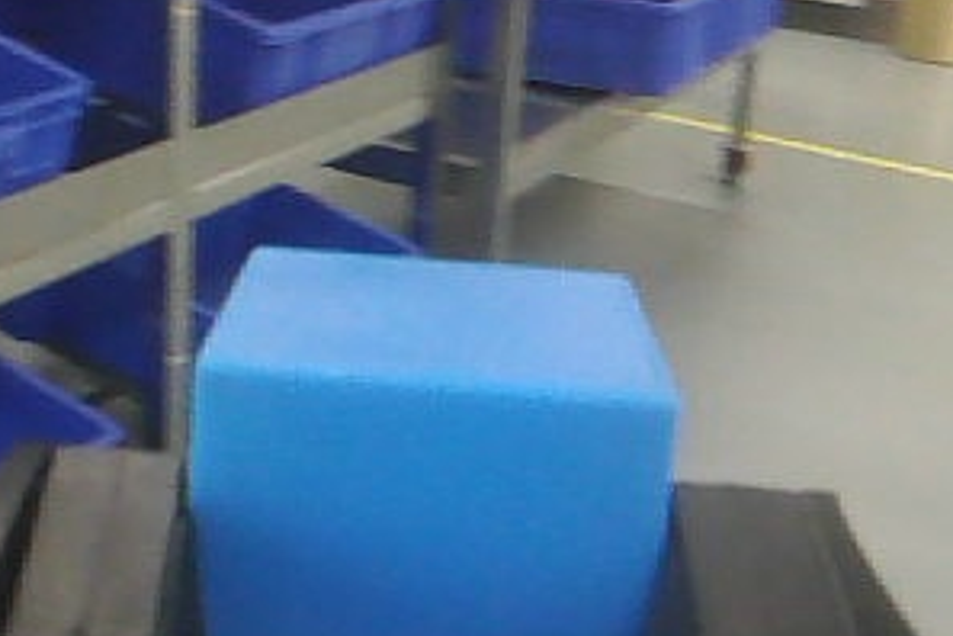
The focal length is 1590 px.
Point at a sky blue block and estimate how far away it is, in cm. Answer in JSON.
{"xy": [434, 441], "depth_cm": 10.6}
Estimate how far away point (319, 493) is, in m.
0.107
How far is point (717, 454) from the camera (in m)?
2.537
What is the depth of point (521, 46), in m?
2.332
